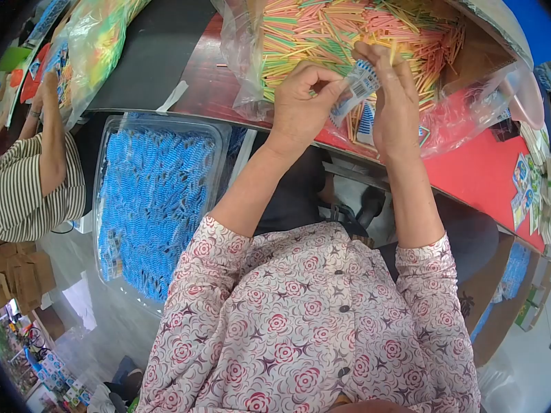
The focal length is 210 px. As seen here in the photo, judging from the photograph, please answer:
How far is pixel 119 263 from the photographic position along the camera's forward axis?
434 mm

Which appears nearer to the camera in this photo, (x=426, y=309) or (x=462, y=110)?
(x=426, y=309)

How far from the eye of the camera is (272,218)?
1.443 feet

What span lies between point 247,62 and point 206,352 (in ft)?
1.199

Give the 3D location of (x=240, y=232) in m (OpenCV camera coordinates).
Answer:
(-0.047, 0.033, 0.275)

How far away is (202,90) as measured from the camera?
330 mm

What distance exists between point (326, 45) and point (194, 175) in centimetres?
32.8

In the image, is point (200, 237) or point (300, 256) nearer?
point (200, 237)

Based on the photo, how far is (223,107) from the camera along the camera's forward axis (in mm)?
331

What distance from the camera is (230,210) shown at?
0.263 meters

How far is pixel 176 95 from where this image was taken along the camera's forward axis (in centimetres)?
33.1

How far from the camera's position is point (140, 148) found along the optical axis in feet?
1.263

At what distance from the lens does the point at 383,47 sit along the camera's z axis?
0.165m

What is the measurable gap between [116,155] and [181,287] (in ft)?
1.208

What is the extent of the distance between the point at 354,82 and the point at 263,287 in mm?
282

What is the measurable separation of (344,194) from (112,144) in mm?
929

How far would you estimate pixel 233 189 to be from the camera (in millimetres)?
268

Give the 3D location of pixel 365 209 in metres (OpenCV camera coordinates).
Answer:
(0.416, 0.010, 0.920)

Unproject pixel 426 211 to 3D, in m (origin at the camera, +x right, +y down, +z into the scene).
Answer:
(0.187, 0.005, 0.217)

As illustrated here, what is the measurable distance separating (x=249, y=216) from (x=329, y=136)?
0.178m
